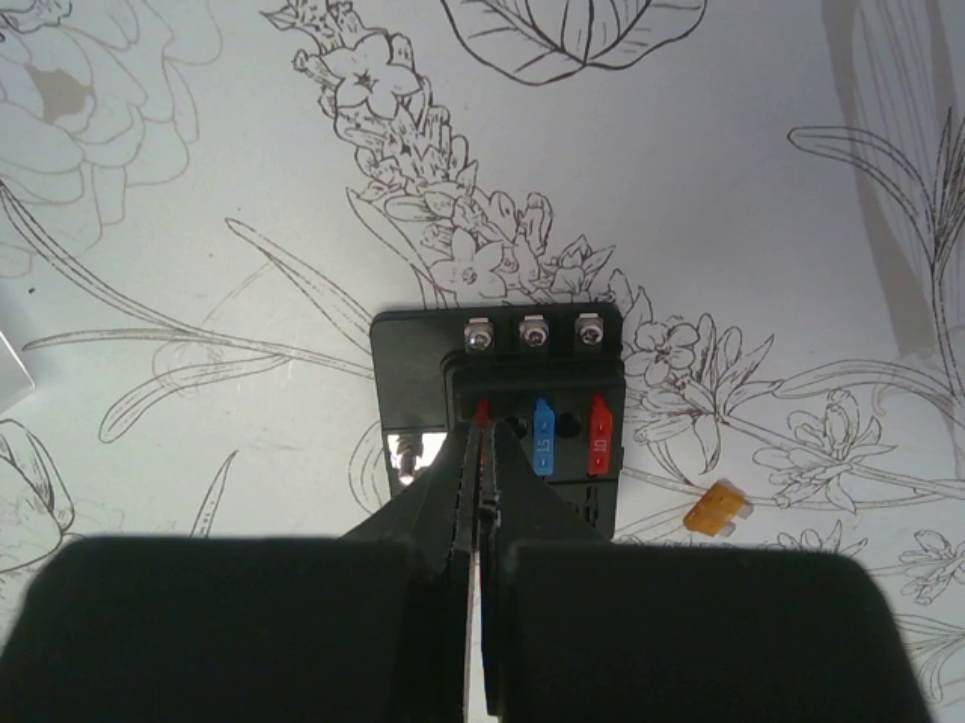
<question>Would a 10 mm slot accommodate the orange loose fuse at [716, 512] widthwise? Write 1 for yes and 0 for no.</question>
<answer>0</answer>
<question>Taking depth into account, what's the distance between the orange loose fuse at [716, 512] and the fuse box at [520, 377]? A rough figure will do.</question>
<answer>92 mm.</answer>
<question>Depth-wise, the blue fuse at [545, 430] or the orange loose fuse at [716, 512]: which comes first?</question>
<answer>The blue fuse.</answer>
